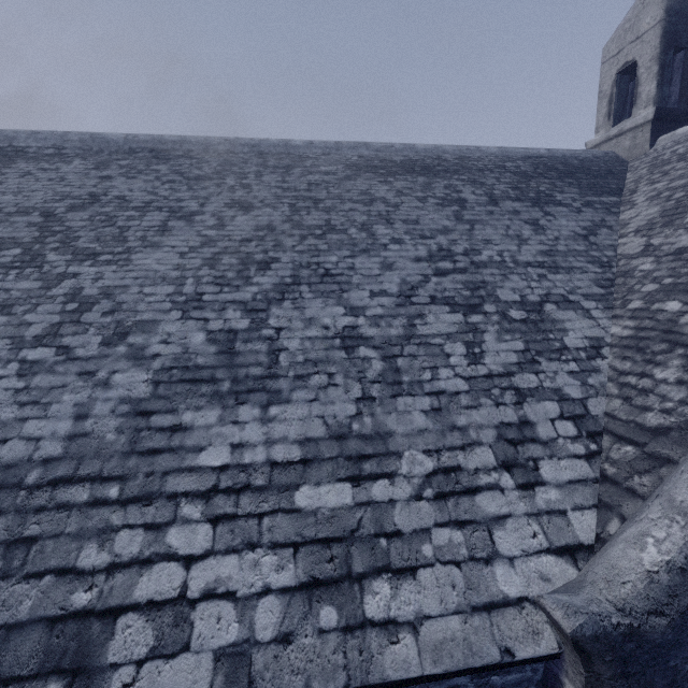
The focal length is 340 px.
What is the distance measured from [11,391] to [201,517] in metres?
2.54

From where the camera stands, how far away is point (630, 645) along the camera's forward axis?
2479 mm

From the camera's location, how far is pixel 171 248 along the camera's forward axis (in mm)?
5305

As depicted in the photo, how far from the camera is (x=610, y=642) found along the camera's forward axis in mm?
2439

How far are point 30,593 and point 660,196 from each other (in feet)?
33.8

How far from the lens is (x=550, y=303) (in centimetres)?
520

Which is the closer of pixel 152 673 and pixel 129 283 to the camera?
pixel 152 673

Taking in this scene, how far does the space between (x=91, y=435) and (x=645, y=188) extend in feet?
33.6

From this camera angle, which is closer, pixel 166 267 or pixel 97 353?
pixel 97 353

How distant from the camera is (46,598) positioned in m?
2.66

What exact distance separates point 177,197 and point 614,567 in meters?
7.73

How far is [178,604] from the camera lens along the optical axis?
106 inches

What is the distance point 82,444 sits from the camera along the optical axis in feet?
11.1

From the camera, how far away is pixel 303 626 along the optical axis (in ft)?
8.78

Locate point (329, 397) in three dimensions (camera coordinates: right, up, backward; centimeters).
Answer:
(-17, -61, -392)

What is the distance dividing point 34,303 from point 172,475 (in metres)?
3.13

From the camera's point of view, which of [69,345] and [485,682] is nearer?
[485,682]

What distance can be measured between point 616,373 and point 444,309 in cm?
227

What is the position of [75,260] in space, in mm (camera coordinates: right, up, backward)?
(-3889, 1208, -4988)

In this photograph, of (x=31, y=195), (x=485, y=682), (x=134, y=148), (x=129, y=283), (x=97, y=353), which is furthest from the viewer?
(x=134, y=148)

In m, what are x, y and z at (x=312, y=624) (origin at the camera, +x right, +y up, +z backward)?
(-0.25, -2.19, -2.69)

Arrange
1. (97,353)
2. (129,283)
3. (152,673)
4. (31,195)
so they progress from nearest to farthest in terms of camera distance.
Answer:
(152,673), (97,353), (129,283), (31,195)

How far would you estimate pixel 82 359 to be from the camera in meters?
3.95
